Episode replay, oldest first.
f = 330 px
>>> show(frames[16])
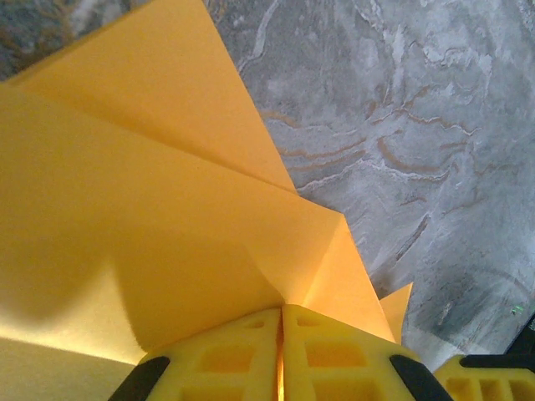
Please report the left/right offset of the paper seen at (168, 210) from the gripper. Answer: left 2.1 cm
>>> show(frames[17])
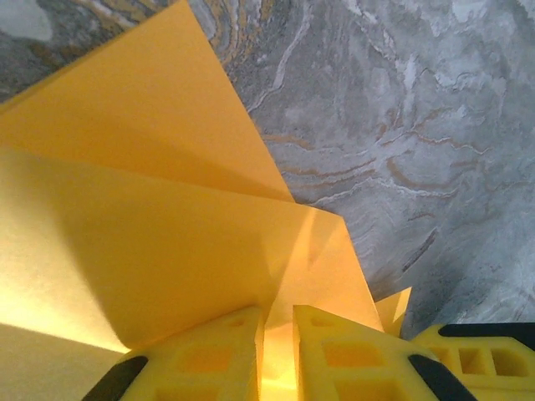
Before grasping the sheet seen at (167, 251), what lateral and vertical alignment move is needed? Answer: left 2.2 cm; up 3.4 cm
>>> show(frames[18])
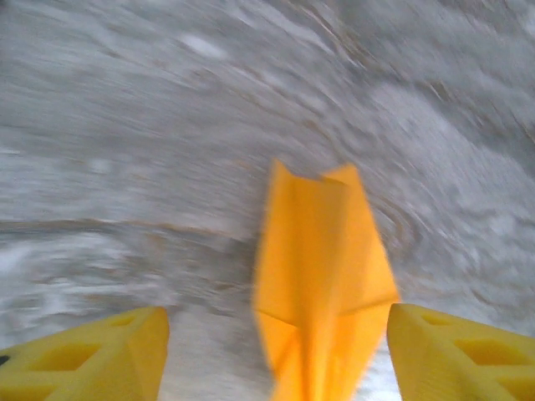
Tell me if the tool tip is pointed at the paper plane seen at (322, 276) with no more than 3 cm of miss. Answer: nope
